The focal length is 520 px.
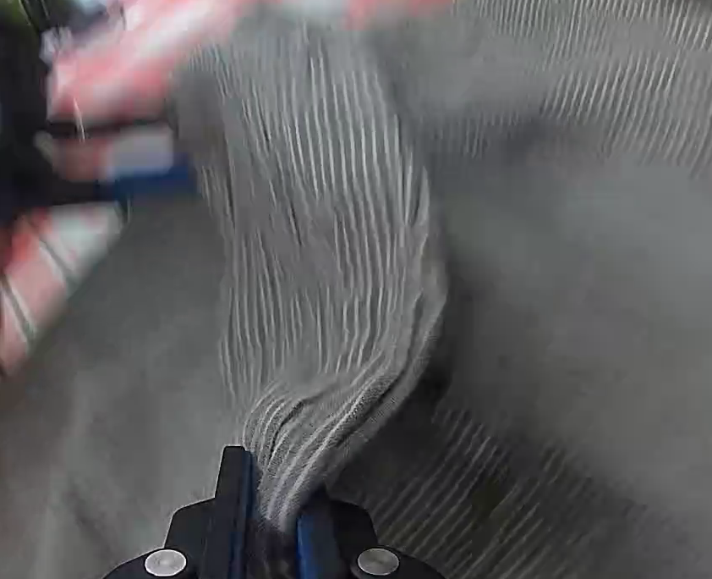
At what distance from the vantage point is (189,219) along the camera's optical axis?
11.98 inches

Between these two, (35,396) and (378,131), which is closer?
(378,131)

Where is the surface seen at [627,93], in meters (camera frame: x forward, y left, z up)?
(0.206, -0.126, 0.090)

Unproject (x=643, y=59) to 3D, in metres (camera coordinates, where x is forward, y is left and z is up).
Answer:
(0.207, -0.140, 0.110)

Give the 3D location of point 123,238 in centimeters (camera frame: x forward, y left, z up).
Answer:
(32.4, 15.3, 3.6)

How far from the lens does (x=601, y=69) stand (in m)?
0.216

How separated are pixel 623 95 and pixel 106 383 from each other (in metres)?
0.295

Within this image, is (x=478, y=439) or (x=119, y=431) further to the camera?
(x=119, y=431)

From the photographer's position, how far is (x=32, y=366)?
29.3 centimetres

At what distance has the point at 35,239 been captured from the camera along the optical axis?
39.2cm

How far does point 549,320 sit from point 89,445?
219mm

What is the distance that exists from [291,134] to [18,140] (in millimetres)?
126

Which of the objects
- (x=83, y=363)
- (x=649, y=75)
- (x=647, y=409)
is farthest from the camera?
(x=83, y=363)

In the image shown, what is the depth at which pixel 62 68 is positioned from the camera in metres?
0.720

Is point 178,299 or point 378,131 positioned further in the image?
point 178,299

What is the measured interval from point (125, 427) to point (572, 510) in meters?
0.199

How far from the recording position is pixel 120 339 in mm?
270

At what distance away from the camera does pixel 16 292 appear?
361mm

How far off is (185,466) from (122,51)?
63.6 centimetres

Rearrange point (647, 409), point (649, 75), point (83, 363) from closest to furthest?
point (647, 409) → point (649, 75) → point (83, 363)

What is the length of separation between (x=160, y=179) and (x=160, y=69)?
0.314 m

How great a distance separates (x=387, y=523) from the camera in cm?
15.7

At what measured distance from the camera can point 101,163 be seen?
0.899ft
